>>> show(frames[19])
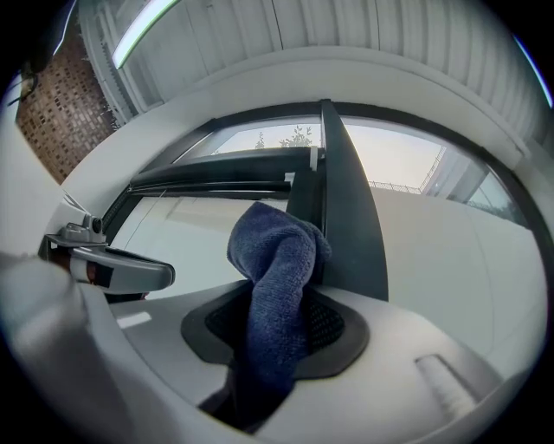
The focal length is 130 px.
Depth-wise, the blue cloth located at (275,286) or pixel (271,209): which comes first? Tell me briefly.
I'd say the blue cloth located at (275,286).
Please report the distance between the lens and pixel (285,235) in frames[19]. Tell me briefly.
It's about 10.0 cm away.
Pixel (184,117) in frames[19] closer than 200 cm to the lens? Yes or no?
Yes
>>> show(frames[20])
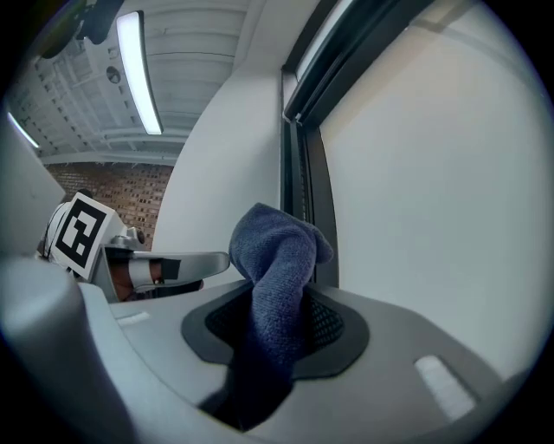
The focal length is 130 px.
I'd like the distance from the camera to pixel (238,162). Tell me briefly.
About 32.7 cm from the camera.
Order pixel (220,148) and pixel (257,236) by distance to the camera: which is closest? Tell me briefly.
Closer: pixel (257,236)
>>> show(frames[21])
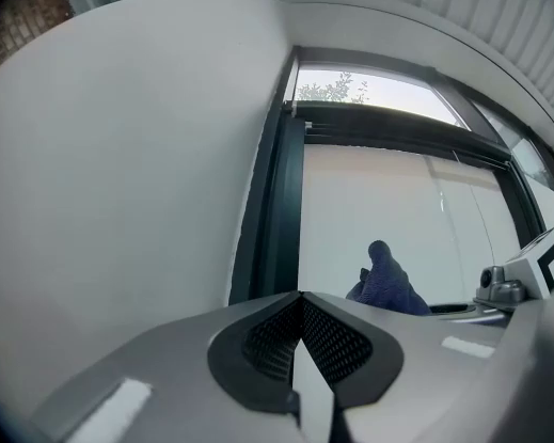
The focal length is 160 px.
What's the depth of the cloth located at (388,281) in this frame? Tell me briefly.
10.0 cm, roughly.
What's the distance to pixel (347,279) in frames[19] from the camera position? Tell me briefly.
It's roughly 9.3 cm from the lens.
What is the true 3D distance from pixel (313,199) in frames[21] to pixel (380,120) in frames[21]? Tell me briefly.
~27.7 cm
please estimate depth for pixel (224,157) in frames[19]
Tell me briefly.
I'd estimate 24.1 cm.
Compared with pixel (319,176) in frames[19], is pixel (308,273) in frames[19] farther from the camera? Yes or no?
No
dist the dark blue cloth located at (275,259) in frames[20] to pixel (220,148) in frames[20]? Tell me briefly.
roughly 35.3 cm
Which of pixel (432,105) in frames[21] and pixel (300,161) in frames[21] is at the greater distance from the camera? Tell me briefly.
Pixel (432,105) in frames[21], by depth.
